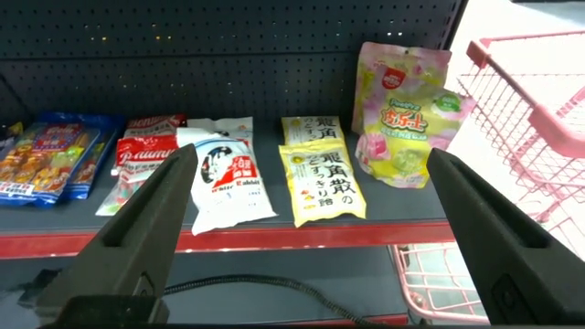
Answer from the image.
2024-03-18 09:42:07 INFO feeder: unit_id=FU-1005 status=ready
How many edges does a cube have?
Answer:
A cube has 12 edges.
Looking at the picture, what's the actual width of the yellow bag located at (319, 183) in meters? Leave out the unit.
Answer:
0.12
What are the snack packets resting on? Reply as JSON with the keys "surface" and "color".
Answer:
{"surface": "shelf", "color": "dark gray"}
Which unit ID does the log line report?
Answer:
FU-1005
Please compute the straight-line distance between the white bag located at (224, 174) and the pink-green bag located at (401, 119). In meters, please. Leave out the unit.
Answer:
0.31
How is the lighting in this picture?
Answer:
Bright, washed out at right
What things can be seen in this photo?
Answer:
There are several colorful snack packets on a shelf, a perforated back panel, pink wire baskets, a black cable and two dark gripper fingers.
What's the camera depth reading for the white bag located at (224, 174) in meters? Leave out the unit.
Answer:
0.51
